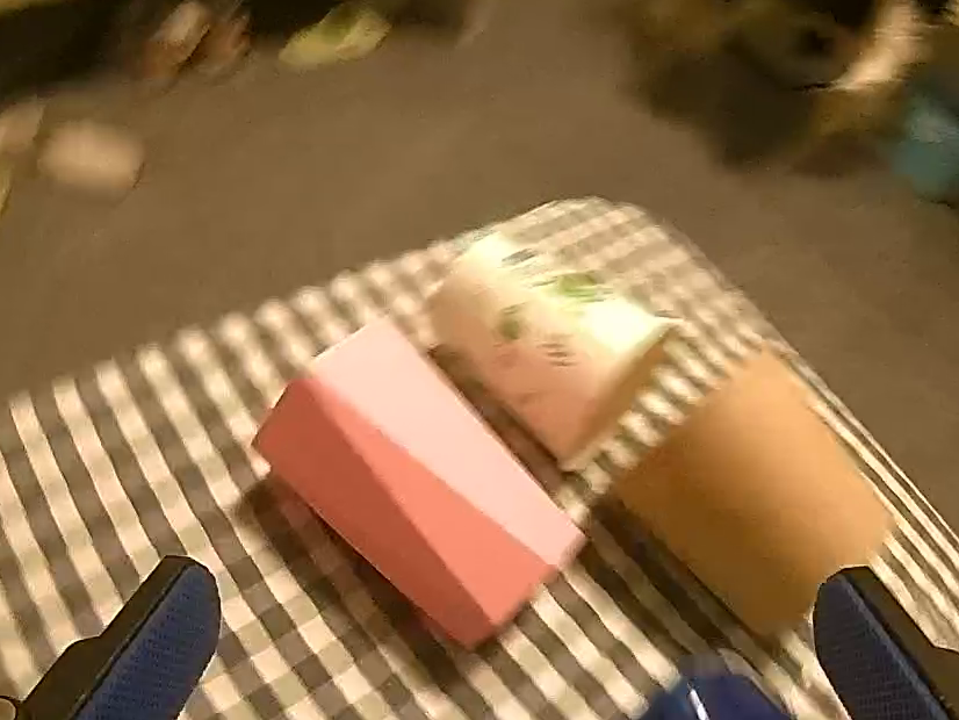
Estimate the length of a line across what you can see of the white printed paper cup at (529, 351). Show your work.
True size ~ 5.9 cm
Opposite edges: (498, 397), (586, 272)
Size in pixels = sqrt((586 - 498)**2 + (397 - 272)**2) = 153 px
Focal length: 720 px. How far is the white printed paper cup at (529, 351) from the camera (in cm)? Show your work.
Distance = focal length * true size / size in pixels = 720 * 5.9 / 153 = 27.8 cm
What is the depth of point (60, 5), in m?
1.043
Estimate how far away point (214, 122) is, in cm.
111.8
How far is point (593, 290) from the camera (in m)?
0.272
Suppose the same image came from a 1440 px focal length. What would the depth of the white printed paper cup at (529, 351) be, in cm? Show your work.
Distance = focal length * true size / size in pixels = 1440 * 5.9 / 153 = 55.5 cm
